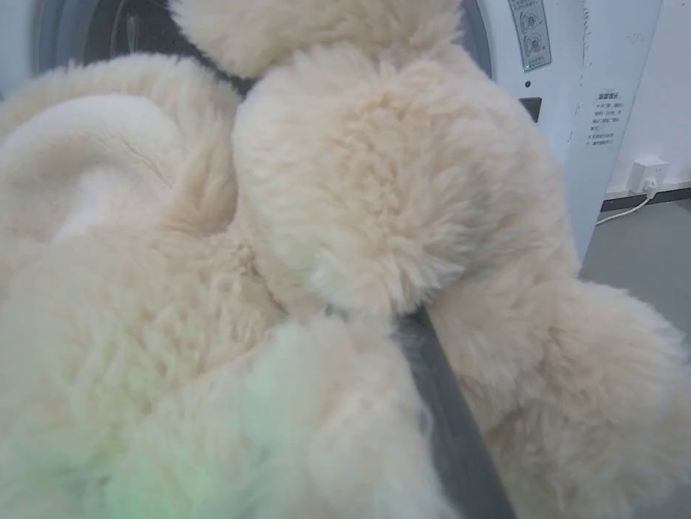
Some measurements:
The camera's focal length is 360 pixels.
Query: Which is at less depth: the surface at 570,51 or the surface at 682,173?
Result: The surface at 570,51.
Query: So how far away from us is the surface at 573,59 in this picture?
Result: 267 millimeters.
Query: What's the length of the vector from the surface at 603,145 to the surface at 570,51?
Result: 94 millimeters.
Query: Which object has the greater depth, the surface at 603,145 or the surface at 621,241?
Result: The surface at 621,241.
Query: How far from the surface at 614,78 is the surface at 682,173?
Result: 1106 millimeters.
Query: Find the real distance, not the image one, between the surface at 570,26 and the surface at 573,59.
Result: 26 millimeters.
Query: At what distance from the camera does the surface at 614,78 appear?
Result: 270 millimeters.
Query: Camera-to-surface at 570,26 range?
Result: 254 millimeters.
